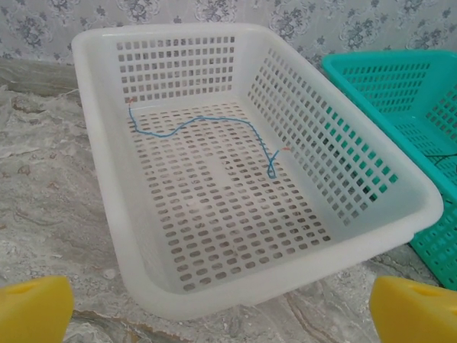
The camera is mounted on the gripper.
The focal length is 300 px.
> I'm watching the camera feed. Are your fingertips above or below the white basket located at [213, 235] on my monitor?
Below
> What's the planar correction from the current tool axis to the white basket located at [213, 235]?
0.6 cm left / 11.2 cm down
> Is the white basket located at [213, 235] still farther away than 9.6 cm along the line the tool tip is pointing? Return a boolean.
True
